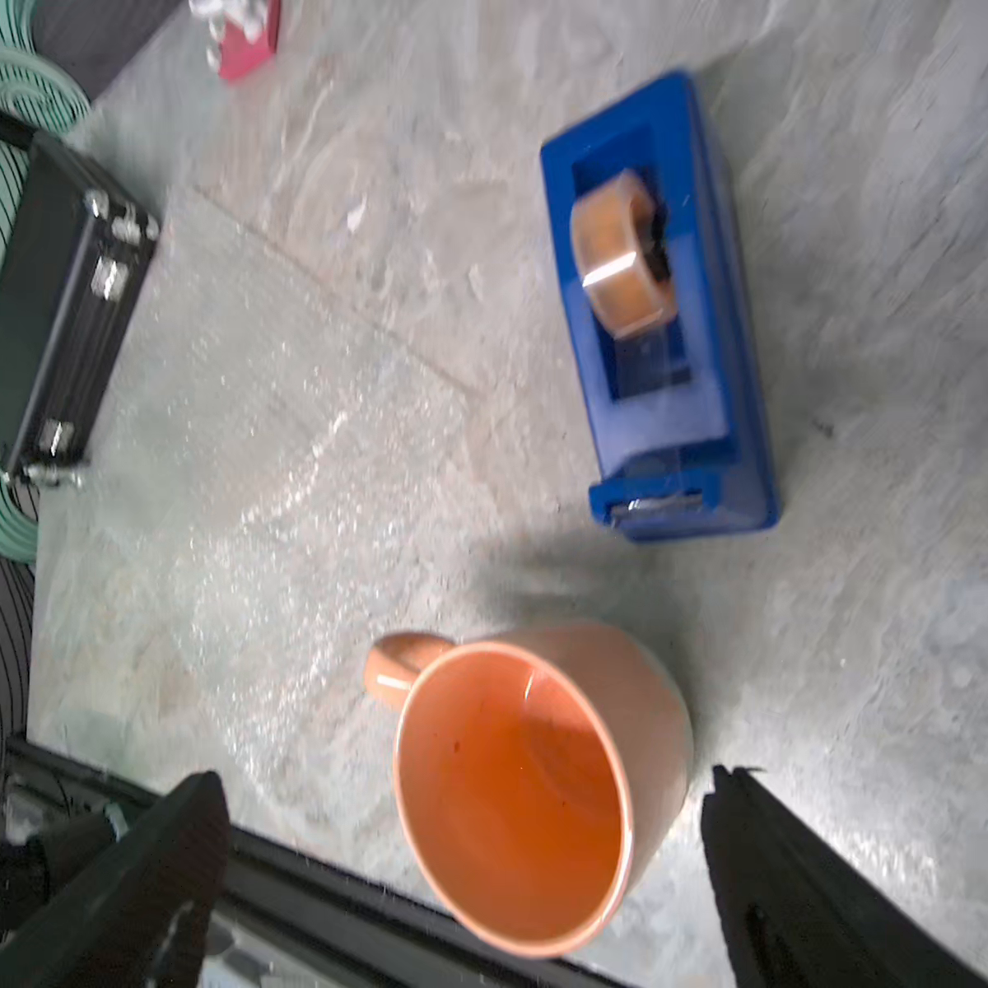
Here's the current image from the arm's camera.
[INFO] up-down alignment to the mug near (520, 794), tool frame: down by 13.1 centimeters
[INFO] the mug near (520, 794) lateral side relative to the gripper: right
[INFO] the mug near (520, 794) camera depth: 24.1 centimeters
